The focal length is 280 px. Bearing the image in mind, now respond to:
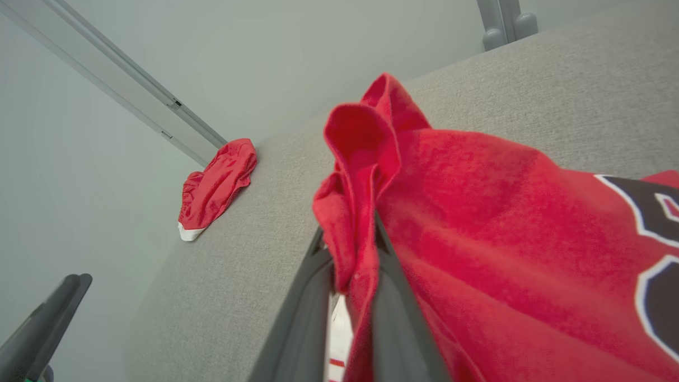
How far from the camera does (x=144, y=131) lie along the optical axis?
845 mm

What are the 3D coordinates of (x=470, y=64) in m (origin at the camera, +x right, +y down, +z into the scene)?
(0.156, -0.151, 0.324)

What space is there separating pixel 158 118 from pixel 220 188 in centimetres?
61.0

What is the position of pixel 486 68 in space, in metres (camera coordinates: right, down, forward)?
(0.163, -0.136, 0.301)

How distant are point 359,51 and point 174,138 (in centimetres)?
68.7

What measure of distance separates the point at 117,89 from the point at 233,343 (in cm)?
88.9

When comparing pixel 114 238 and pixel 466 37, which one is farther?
pixel 114 238

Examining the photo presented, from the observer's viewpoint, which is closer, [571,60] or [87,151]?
[571,60]

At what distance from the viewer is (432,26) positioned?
531mm

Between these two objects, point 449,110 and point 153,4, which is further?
point 153,4

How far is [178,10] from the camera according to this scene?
2.157 feet

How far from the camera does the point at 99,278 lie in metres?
0.669

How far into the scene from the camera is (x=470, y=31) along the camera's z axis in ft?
1.703

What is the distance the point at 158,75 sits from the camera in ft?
2.808

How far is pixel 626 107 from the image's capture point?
0.606 ft

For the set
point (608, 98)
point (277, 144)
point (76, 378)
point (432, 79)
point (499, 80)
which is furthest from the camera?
point (76, 378)

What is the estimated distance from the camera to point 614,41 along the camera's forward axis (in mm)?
224

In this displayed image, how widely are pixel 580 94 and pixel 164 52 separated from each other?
3.113 feet

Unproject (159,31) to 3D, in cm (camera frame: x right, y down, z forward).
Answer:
(-48.4, -42.8, 72.1)

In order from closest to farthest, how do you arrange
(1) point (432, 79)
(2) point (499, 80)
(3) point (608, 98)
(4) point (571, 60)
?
(3) point (608, 98), (4) point (571, 60), (2) point (499, 80), (1) point (432, 79)

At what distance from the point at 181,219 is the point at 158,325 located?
0.181 m

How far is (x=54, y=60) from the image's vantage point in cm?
68.1

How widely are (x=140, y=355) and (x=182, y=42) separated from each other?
737 mm
